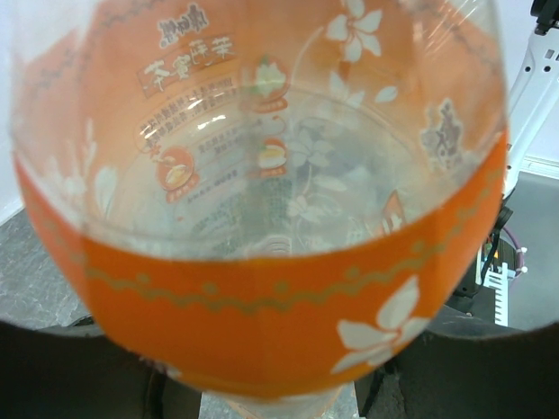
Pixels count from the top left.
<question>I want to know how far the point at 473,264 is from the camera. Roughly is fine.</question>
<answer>55 cm</answer>
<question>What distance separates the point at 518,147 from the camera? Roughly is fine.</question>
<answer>41 cm</answer>
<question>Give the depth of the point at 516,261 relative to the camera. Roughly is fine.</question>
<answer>56 cm</answer>
